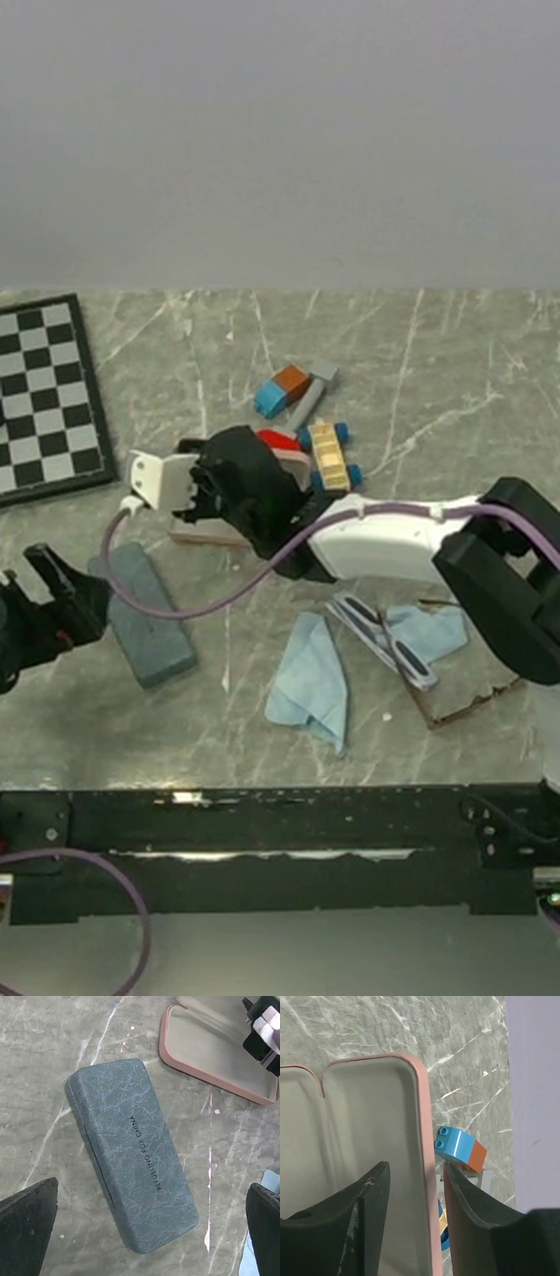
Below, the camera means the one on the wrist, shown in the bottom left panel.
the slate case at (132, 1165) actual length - 16 cm
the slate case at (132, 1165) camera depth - 27 cm
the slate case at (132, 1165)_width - 7 cm
